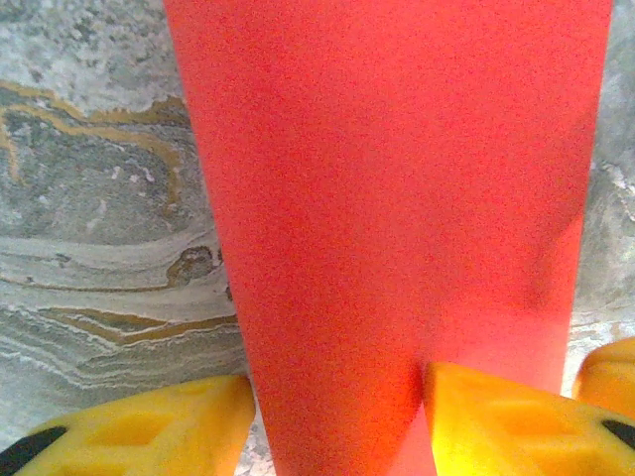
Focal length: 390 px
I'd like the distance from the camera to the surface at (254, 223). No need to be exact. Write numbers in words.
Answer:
seventy-three millimetres
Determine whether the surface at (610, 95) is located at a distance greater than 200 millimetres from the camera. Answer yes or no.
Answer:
no
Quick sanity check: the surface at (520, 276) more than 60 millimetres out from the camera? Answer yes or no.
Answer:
yes
